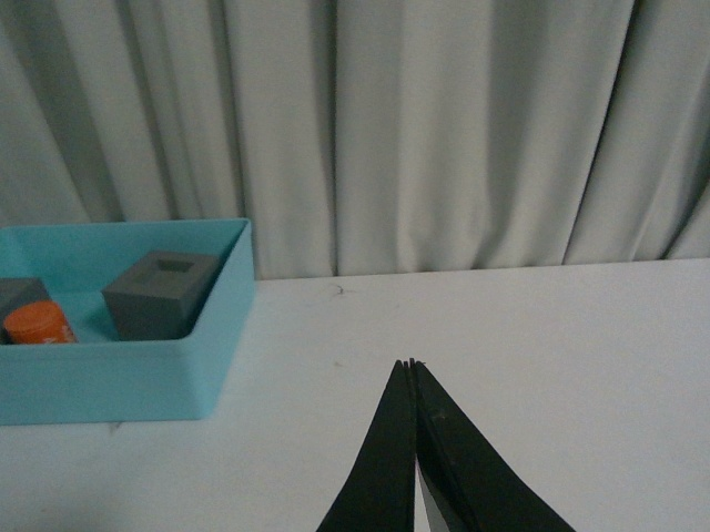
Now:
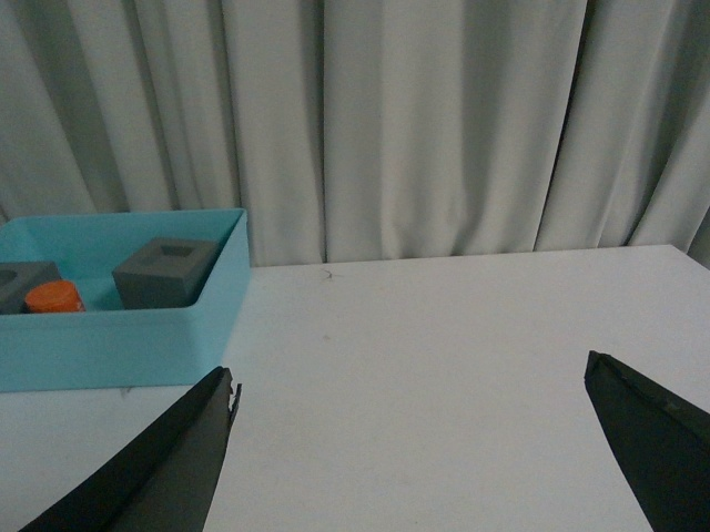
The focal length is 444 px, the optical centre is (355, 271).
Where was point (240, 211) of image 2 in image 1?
[243, 221]
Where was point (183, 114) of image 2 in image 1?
[181, 116]
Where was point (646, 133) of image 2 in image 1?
[693, 137]
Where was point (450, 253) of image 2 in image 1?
[472, 266]
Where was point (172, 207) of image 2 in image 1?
[170, 215]
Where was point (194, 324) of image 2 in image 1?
[191, 356]
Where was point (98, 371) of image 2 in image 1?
[84, 405]
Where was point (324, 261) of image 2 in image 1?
[334, 274]
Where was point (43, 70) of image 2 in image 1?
[27, 67]
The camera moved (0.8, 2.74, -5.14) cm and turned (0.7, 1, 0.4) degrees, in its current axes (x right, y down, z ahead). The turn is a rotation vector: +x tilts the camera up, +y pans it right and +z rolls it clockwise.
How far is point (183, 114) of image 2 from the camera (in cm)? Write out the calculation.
Match in image 1: (181, 116)
Lens distortion: small
With the camera's turn undone = (181, 116) rotated by (-0.7, -1, -0.4) degrees = (172, 122)
Shift in x = 172 - 183 = -11 px
Pixels from centre = 172 - 355 = -183 px
Depth = (focal length * move right - pixels from centre * move ahead) / shift = (444 * 0.8 - (-183) * (-5.14)) / (-11) = (355.2 - 940.62) / (-11) = -585.42 / (-11) = 53.2 cm
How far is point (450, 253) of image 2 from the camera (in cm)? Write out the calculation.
Match in image 1: (472, 266)
Lens distortion: small
With the camera's turn undone = (472, 266) rotated by (-0.7, -1, -0.4) degrees = (464, 271)
Shift in y = 271 - 253 = 18 px
Pixels from centre = 271 - 271 = 0 px
Depth = (focal length * move down - pixels from centre * move ahead) / shift = (444 * 2.74 - 0 * (-5.14)) / 18 = (1216.56 - 0) / 18 = 1216.56 / 18 = 67.6 cm
